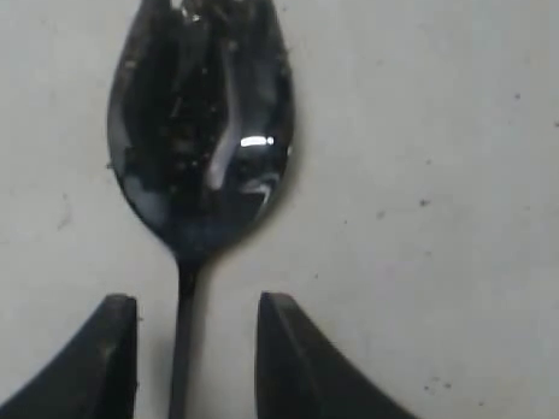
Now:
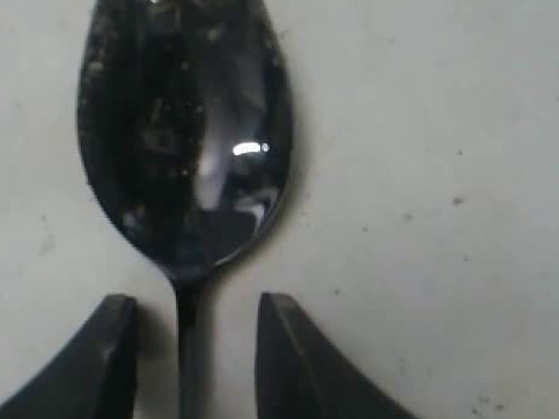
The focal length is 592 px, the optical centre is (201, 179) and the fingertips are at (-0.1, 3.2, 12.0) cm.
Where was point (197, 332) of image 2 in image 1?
[195, 305]
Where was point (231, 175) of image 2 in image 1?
[239, 163]
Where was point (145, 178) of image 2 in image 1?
[160, 167]
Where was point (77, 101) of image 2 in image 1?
[110, 95]
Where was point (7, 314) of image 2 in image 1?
[23, 282]
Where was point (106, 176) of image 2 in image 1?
[127, 162]
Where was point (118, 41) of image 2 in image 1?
[151, 46]
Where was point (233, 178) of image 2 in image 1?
[240, 165]
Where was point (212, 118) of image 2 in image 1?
[223, 116]
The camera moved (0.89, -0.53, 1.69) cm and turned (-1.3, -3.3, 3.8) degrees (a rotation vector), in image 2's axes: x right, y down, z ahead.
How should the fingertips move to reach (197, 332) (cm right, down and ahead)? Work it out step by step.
Match in image 1: (195, 305)
Lens distortion: small
Without the rotation = (195, 305) rotated by (1.3, 3.3, -3.8) degrees = (237, 290)
Parallax in y = 290 - 332 = -42 px
Pixels from centre = 290 - 179 = 111 px
Depth = (focal length * move down - pixels from centre * move ahead) / parallax = (592 * (-0.53) - 111 * 1.69) / (-42) = (-313.76 - 187.59) / (-42) = -501.35 / (-42) = 11.9 cm
Right of the camera = (x - centre x) * depth / focal length = (197 - 201) * 11.9 / 592 = -0.1 cm
Down from the camera = (y - centre y) * depth / focal length = (332 - 179) * 11.9 / 592 = 3.1 cm
From the fingertips = (right, down, depth) - fingertips = (-0.1, 3.1, 11.9) - (-0.1, 3.2, 12.0) = (0.0, -0.1, -0.1) cm
Between the fingers? yes
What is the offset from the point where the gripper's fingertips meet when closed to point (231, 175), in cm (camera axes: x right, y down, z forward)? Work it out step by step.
Match in image 1: (239, 163)
Lens distortion: small
Without the rotation = (239, 163) rotated by (1.3, 3.3, -3.8) degrees = (272, 146)
Parallax in x = 272 - 231 = 41 px
Pixels from centre = 272 - 201 = 71 px
Depth = (focal length * move right - pixels from centre * move ahead) / parallax = (592 * 0.89 - 71 * 1.69) / 41 = (526.88 - 119.99) / 41 = 406.89 / 41 = 9.9 cm
Right of the camera = (x - centre x) * depth / focal length = (231 - 201) * 9.9 / 592 = 0.5 cm
Down from the camera = (y - centre y) * depth / focal length = (175 - 179) * 9.9 / 592 = -0.1 cm
From the fingertips = (right, down, depth) - fingertips = (0.5, -0.1, 9.9) - (-0.1, 3.2, 12.0) = (0.6, -3.3, -2.1) cm
Between the fingers? no
